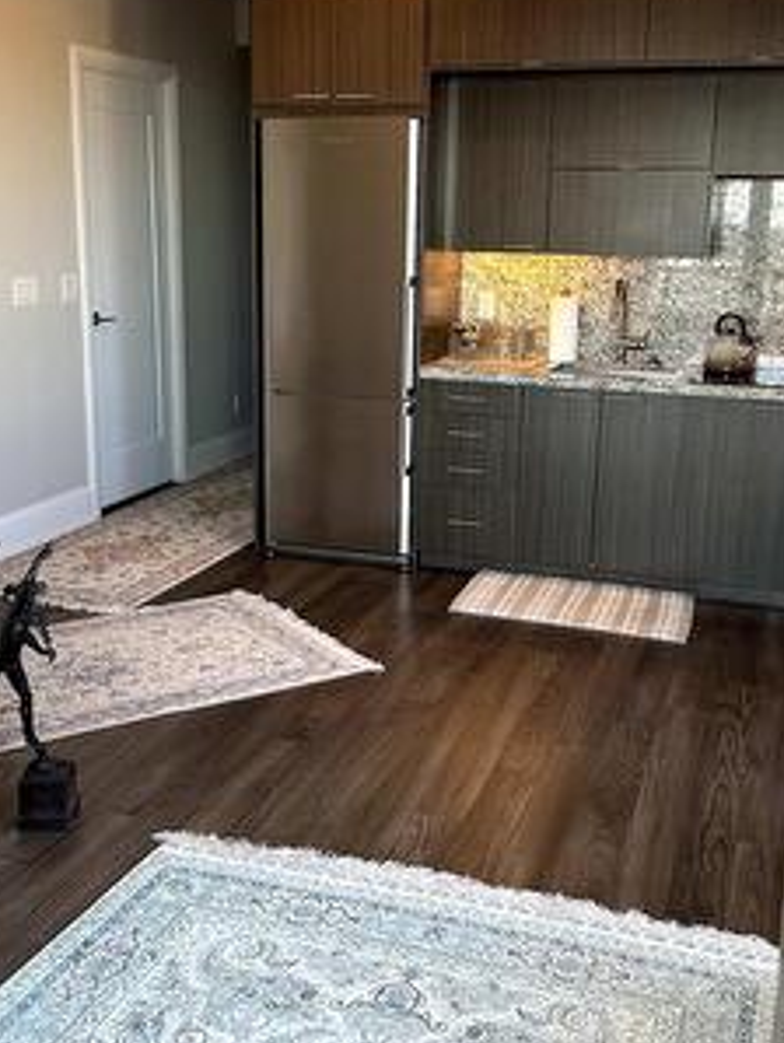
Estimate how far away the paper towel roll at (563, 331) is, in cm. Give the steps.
Edge pixels: (564, 295), (563, 367)
Real size ≈ 31.2 cm
Size in the image = √((564 − 563)² + (367 − 295)²) = 72 px
Focal length ≈ 1220 px
Distance from the camera = focal length × real size / size in the image = 1220 × 31.2 / 72 = 528.7 cm
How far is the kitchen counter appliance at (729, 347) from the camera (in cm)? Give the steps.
Edge pixels: (729, 310), (729, 384)
Real size ≈ 30.6 cm
Size in the image = 384 − 310 = 74 px
Distance from the camera = focal length × real size / size in the image = 1220 × 30.6 / 74 = 504.5 cm
